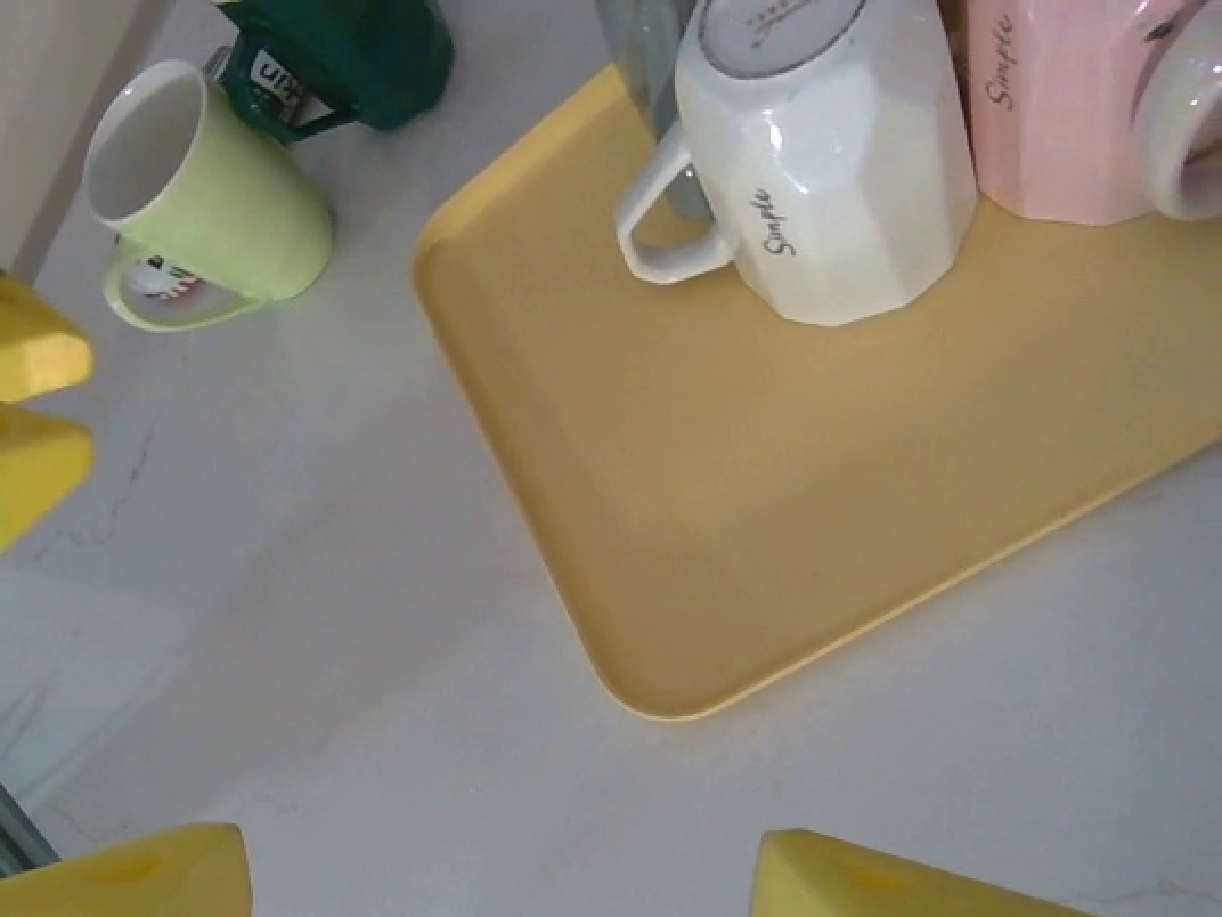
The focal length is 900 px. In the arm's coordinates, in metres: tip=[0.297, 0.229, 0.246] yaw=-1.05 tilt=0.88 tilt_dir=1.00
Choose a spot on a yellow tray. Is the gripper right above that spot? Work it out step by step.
Yellow tray: pixel (835, 480)
Spot straight below the gripper: (844, 830)
Error right in the image ≈ 0.009 m
Error up in the image ≈ 0.117 m
Image right, in the arm's axes = (cos(yaw), sin(yaw)) = (cos(-1.05), sin(-1.05)) = (0.498, -0.867)
Image up, in the arm's axes = (-sin(yaw), cos(yaw)) = (0.867, 0.498)
Move = error right * image right + error up * image up = 0.009 * (0.498, -0.867) + 0.117 * (0.867, 0.498) = (0.106, 0.050) m
New position = tip + move = (0.297, 0.229) + (0.106, 0.050) = (0.403, 0.279) m
Length of the move = sqrt(0.106^2 + 0.050^2) = 0.117 m
Lined up (within 0.02 m)? 0.117 >= 0.02, so no
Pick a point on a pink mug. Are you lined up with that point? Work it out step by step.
Pink mug: pixel (1063, 117)
Spot straight below the gripper: (844, 830)
Error right in the image ≈ 0.086 m
Error up in the image ≈ 0.194 m
Image right, in the arm's axes = (cos(yaw), sin(yaw)) = (cos(-1.05), sin(-1.05)) = (0.498, -0.867)
Image up, in the arm's axes = (-sin(yaw), cos(yaw)) = (0.867, 0.498)
Move = error right * image right + error up * image up = 0.086 * (0.498, -0.867) + 0.194 * (0.867, 0.498) = (0.211, 0.022) m
New position = tip + move = (0.297, 0.229) + (0.211, 0.022) = (0.508, 0.251) m
Length of the move = sqrt(0.211^2 + 0.022^2) = 0.212 m
Lined up (within 0.02 m)? 0.212 >= 0.02, so no
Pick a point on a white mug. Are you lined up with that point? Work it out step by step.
White mug: pixel (824, 149)
Spot straight below the gripper: (844, 830)
Error right in the image ≈ 0.026 m (measured in the arm's xy plane; from this camera angle, the point appears left of the landing spot)
Error up in the image ≈ 0.182 m
Image right, in the arm's axes = (cos(yaw), sin(yaw)) = (cos(-1.05), sin(-1.05)) = (0.498, -0.867)
Image up, in the arm's axes = (-sin(yaw), cos(yaw)) = (0.867, 0.498)
Move = error right * image right + error up * image up = 0.026 * (0.498, -0.867) + 0.182 * (0.867, 0.498) = (0.171, 0.068) m
New position = tip + move = (0.297, 0.229) + (0.171, 0.068) = (0.468, 0.297) m
Length of the move = sqrt(0.171^2 + 0.068^2) = 0.184 m
Lined up (within 0.02 m)? 0.184 >= 0.02, so no
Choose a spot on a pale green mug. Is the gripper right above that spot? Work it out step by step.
Pale green mug: pixel (208, 206)
Spot straight below the gripper: (844, 830)
Error right in the image ≈ -0.232 m
Error up in the image ≈ 0.265 m
Image right, in the arm's axes = (cos(yaw), sin(yaw)) = (cos(-1.05), sin(-1.05)) = (0.498, -0.867)
Image up, in the arm's axes = (-sin(yaw), cos(yaw)) = (0.867, 0.498)
Move = error right * image right + error up * image up = -0.232 * (0.498, -0.867) + 0.265 * (0.867, 0.498) = (0.114, 0.333) m
New position = tip + move = (0.297, 0.229) + (0.114, 0.333) = (0.411, 0.562) m
Length of the move = sqrt(0.114^2 + 0.333^2) = 0.352 m
Lined up (within 0.02 m)? 0.352 >= 0.02, so no
